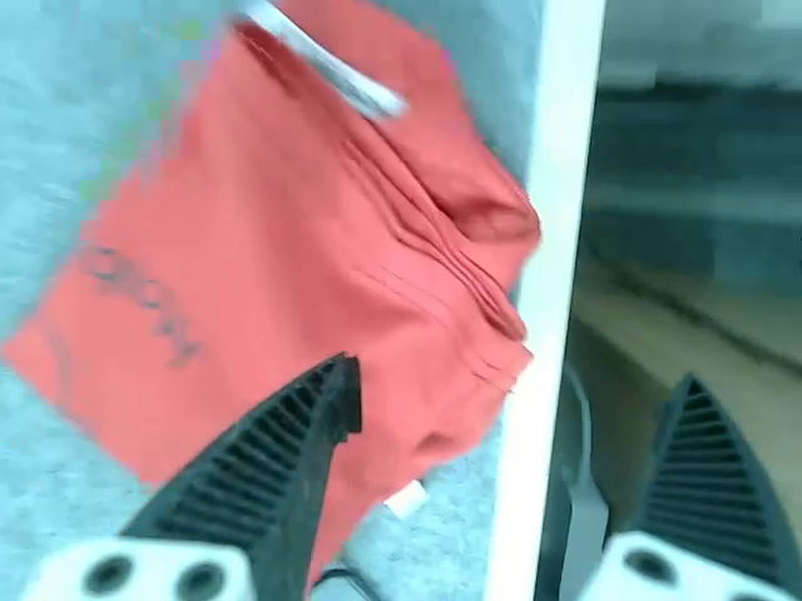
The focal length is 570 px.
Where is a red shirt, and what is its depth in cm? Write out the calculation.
Location: (290, 252)
Opposite edges: (153, 162), (496, 413)
Apparent size = √((496 − 153)² + (413 − 162)²) = 425 px
Actual size ≈ 15.4 cm
Distance = focal length × actual size / apparent size = 570 × 15.4 / 425 = 20.7 cm
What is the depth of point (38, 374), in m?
0.221
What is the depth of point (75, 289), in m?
0.213
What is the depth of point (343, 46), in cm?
18.9
